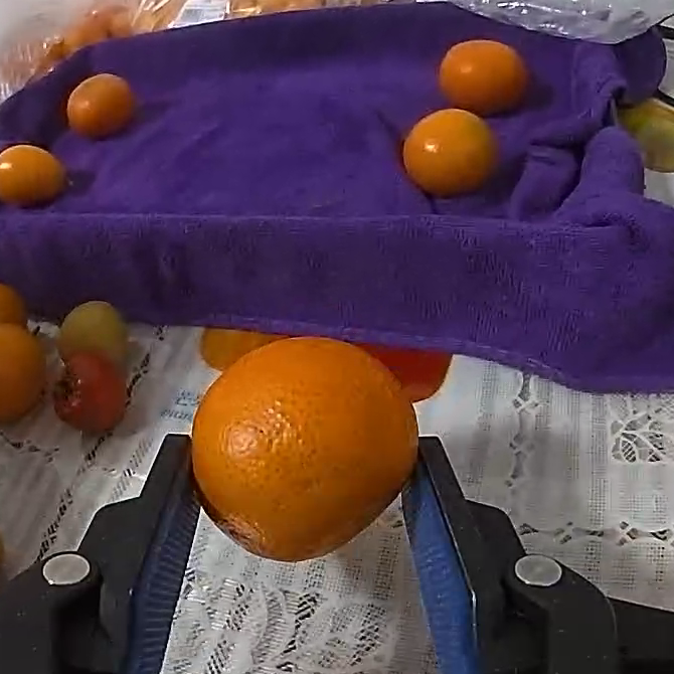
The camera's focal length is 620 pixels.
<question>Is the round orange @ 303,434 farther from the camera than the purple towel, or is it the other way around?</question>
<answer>the purple towel</answer>
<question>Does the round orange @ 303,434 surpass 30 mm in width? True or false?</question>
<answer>true</answer>
